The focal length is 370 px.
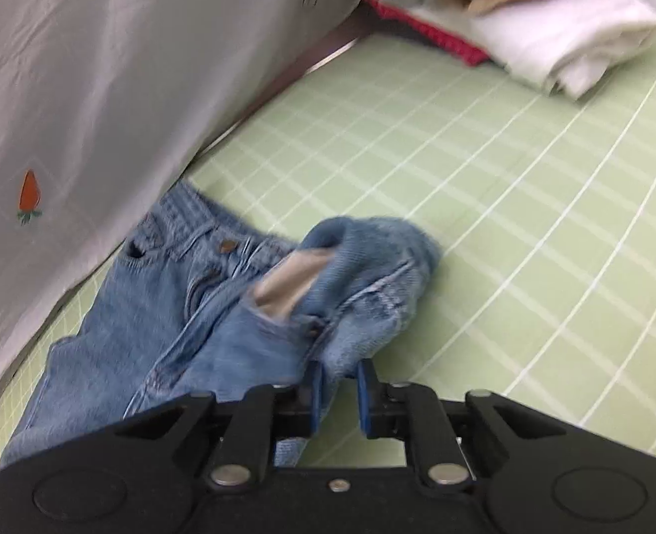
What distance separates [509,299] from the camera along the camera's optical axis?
0.700 ft

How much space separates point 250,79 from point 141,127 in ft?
0.50

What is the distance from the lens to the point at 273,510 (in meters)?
0.05

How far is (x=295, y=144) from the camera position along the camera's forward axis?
39.8 centimetres

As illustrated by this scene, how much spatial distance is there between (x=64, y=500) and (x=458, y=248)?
25.4 centimetres

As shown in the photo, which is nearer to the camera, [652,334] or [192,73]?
[652,334]

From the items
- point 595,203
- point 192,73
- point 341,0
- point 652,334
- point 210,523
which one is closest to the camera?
point 210,523

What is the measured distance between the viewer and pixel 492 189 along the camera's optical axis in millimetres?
262

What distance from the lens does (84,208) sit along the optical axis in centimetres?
39.9

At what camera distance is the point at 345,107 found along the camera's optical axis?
1.324 ft

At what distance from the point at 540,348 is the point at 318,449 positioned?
0.497 ft

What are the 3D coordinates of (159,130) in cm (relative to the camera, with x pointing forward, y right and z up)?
(40.5, -21.0, 17.0)

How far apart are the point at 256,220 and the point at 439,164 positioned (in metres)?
0.18

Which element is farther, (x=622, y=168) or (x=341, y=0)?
(x=341, y=0)

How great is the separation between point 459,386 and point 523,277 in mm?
82

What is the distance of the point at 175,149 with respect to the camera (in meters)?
0.44

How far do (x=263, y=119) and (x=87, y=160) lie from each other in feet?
0.78

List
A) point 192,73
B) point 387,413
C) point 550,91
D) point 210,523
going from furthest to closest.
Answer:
point 192,73 → point 550,91 → point 387,413 → point 210,523

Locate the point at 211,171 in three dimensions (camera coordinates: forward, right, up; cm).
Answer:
(44.5, -14.8, 12.1)

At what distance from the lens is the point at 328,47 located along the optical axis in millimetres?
486

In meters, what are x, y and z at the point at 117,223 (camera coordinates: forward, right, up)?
(0.443, -0.286, 0.059)

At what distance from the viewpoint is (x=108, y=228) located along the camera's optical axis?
1.440 feet

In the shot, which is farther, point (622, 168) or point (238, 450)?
point (622, 168)
